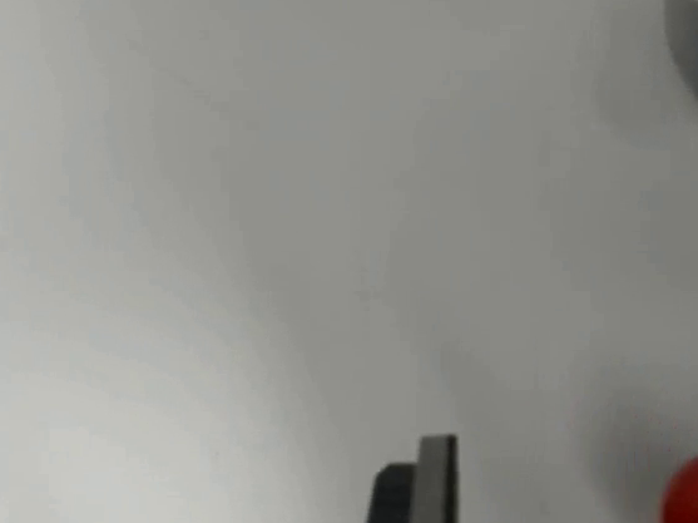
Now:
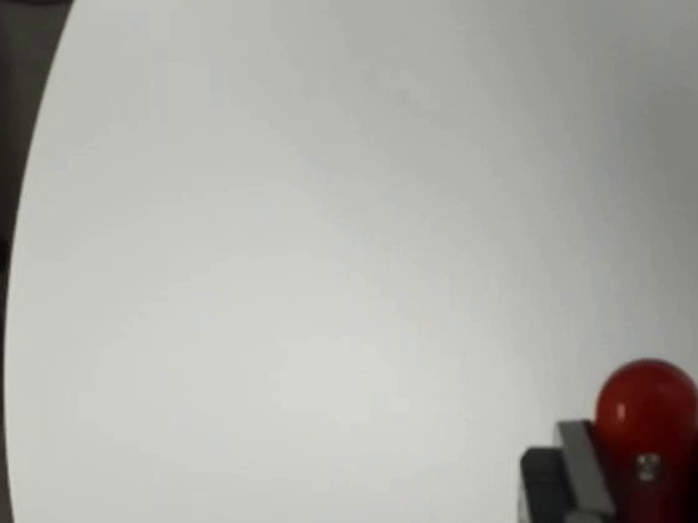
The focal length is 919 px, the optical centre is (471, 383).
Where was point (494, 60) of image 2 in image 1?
[325, 48]
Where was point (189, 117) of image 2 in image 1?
out of view
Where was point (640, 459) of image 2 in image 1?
on the gripper
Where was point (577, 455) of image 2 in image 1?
on the gripper
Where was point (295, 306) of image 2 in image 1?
out of view
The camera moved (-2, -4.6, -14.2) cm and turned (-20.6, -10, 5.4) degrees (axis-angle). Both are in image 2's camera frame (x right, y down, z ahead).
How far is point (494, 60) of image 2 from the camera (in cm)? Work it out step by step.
Same point in image 1: (325, 48)
Lens distortion: small
Corrected for the turn = (325, 48) rotated by (20.6, 10, -5.4) degrees = (418, -382)
Shift in y = -382 - 60 = -442 px
Pixels from centre = -382 - 383 = -765 px
Depth = (focal length × move down - pixels from centre × move ahead) / shift = (919 × (-4.6) - (-765) × (-14.2)) / (-442) = (-4227.4 - 10863) / (-442) = -15090.4 / (-442) = 34.1 cm
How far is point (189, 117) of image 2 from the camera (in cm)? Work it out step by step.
Same point in image 1: out of view, so can't triangulate
Estimated depth ≈ 38.5 cm
